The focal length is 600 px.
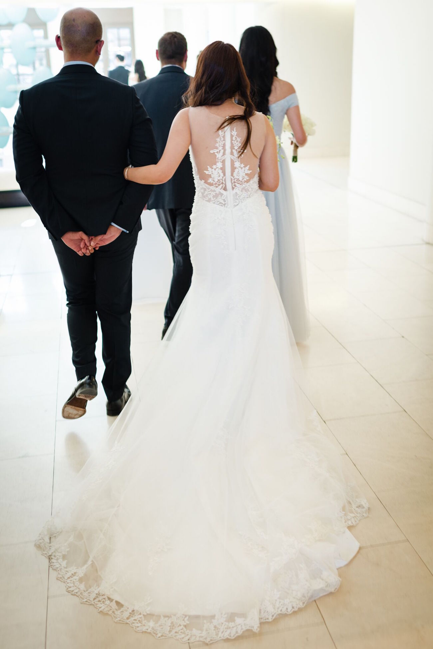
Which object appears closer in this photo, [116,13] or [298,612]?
[298,612]

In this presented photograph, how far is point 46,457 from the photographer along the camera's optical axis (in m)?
2.67

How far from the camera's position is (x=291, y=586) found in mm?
1842

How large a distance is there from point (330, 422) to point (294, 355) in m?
0.47

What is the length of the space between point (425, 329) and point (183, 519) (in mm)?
2511

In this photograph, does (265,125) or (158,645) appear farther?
(265,125)

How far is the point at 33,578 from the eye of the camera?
1.98 metres

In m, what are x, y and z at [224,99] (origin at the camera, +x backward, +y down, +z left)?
(-2.24, -0.84, -0.03)

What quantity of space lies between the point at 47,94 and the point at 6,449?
5.10ft

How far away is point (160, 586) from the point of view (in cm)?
183

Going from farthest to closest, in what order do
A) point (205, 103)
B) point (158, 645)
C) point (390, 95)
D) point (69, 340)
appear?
1. point (390, 95)
2. point (69, 340)
3. point (205, 103)
4. point (158, 645)

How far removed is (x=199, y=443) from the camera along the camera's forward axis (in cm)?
216

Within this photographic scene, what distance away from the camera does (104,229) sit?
259 centimetres

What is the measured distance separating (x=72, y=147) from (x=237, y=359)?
3.59 ft

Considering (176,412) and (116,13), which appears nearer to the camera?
(176,412)

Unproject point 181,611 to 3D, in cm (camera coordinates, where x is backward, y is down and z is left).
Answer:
(-177, 85, 10)

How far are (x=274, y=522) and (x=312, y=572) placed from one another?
198 mm

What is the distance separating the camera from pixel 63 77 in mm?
2385

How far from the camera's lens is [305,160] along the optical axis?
1270 cm

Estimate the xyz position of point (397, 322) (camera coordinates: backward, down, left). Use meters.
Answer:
(-4.07, -0.01, -1.23)

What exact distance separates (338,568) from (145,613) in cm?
64

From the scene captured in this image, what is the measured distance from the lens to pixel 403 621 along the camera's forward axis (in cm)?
177

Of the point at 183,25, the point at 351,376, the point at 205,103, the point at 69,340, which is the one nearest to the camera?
the point at 205,103
